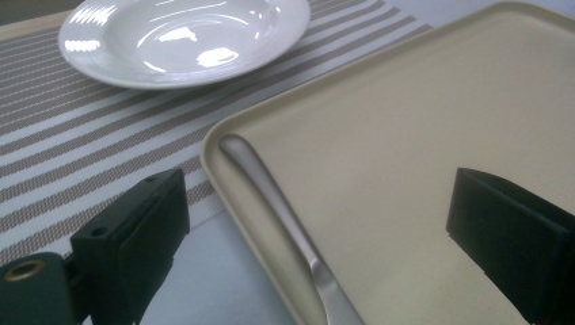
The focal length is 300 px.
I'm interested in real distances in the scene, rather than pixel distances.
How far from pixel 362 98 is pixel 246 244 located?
5.72 inches

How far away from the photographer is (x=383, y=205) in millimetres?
177

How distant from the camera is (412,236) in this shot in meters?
0.166

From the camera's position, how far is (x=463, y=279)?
6.02 inches

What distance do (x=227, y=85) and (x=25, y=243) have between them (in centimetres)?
16.8

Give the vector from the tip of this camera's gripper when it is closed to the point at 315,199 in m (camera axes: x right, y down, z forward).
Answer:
(0.007, 0.015, 0.066)

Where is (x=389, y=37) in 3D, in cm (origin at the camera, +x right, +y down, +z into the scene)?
(10.2, -12.6, 29.4)

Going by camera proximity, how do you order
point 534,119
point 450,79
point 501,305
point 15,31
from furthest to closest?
point 15,31 → point 450,79 → point 534,119 → point 501,305

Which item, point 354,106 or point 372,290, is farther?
point 354,106

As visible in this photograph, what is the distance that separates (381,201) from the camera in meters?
0.179

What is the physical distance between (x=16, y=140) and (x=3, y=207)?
61mm

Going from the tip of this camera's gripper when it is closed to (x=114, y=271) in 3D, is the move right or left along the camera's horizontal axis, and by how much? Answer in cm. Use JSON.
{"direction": "left", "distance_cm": 4.5}

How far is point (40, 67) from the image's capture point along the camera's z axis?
26.7 cm

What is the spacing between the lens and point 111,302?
6.1 centimetres

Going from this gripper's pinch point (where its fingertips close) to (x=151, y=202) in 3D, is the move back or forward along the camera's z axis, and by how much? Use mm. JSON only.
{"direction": "back", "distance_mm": 40}

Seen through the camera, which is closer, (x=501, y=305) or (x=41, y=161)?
(x=501, y=305)

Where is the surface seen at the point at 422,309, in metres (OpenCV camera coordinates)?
(0.067, 0.073, 0.144)

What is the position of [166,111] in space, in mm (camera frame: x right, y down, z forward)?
(-94, -40, 228)

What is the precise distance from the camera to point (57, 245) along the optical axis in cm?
16.3

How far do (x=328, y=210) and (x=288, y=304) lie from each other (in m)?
0.059

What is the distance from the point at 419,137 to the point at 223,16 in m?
0.231

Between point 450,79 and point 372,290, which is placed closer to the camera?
point 372,290

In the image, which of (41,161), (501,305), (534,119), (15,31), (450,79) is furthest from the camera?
(15,31)

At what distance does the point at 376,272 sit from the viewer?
6.09 inches

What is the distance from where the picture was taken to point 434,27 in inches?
12.08

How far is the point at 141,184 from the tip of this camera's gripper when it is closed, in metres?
0.060

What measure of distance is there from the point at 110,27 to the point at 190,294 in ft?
0.806
